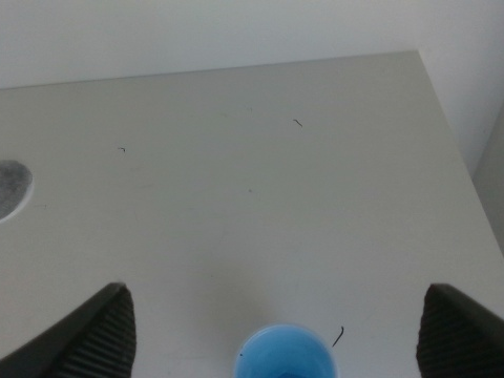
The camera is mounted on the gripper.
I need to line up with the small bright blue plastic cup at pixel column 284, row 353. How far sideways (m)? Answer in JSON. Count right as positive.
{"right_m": 0.016}
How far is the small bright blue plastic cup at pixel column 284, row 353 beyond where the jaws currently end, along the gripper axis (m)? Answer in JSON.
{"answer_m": 0.197}
